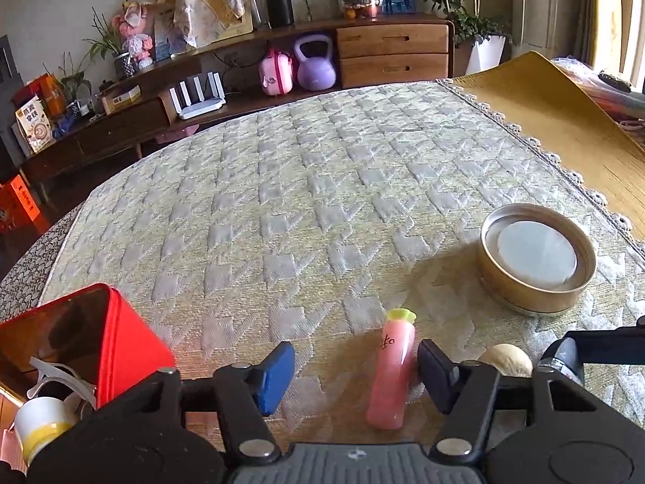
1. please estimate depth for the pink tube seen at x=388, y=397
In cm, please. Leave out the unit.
13.8
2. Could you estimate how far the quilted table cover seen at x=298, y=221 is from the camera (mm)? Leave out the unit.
245
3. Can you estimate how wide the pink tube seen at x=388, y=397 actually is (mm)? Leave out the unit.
16
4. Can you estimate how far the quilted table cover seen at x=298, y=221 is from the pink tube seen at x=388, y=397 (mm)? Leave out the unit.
151
